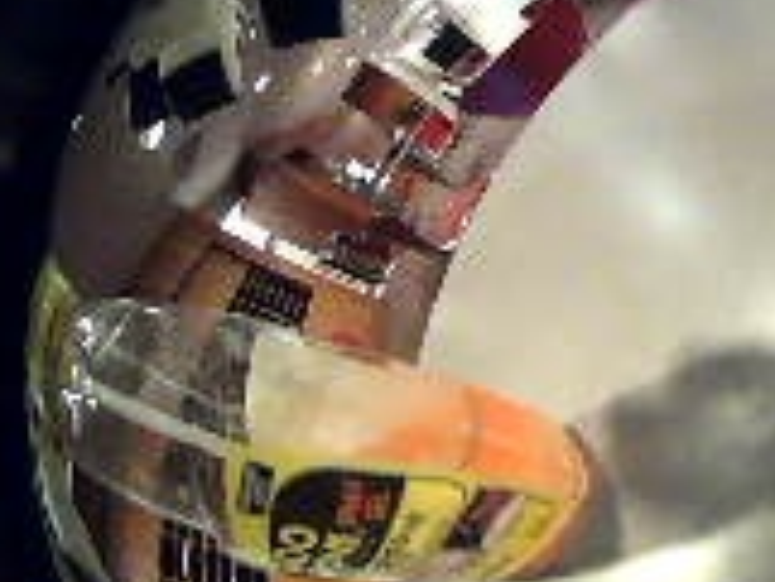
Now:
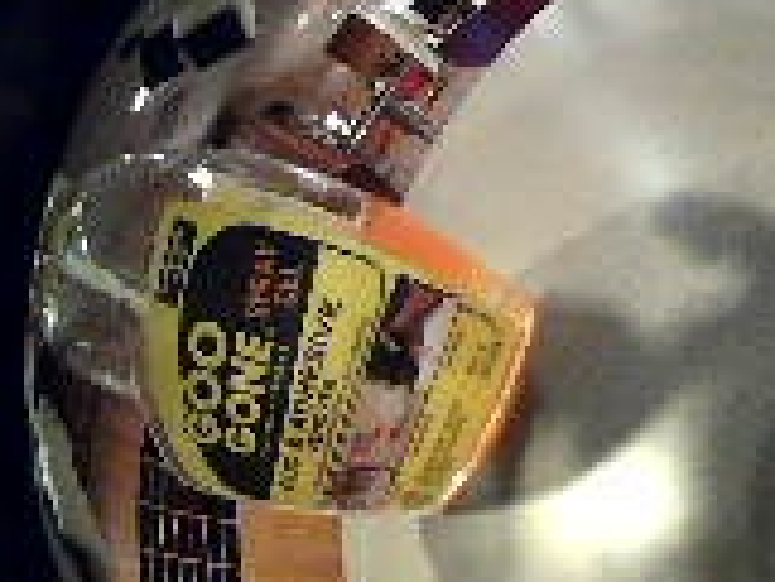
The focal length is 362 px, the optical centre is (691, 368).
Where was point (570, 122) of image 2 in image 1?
[608, 202]
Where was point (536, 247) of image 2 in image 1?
[589, 334]
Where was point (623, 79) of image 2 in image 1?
[657, 157]
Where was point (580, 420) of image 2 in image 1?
[649, 509]
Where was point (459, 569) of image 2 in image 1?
out of view
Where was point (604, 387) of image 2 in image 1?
[671, 478]
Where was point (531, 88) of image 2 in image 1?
[562, 158]
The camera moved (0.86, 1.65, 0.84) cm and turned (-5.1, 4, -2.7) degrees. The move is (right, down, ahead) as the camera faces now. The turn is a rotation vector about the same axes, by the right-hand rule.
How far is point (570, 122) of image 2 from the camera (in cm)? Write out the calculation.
In image 1: (608, 202)
Lens distortion: too large to triangulate
Estimated depth ≈ 13.3 cm
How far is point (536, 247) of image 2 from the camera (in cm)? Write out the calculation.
In image 1: (589, 334)
Lens distortion: too large to triangulate
Estimated depth ≈ 11.8 cm
